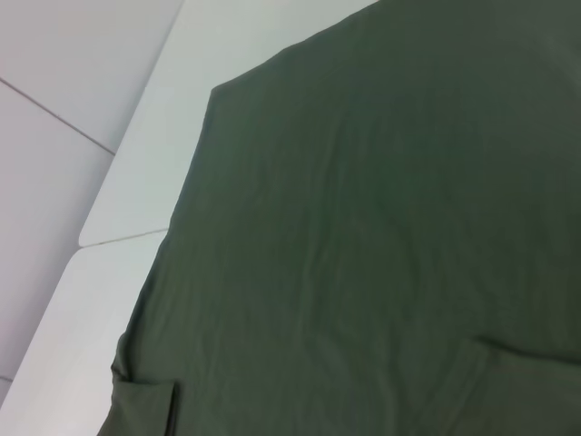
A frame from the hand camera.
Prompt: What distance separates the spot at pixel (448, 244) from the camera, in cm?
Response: The camera is 38.9 cm from the spot at pixel (448, 244).

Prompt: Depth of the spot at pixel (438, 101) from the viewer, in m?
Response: 0.468 m.

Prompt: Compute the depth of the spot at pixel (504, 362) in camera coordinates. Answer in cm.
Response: The camera is 32.3 cm from the spot at pixel (504, 362).

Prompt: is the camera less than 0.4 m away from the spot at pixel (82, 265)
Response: no

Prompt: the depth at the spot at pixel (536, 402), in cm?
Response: I'd estimate 30.0 cm.

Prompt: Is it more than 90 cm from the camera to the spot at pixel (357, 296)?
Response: no

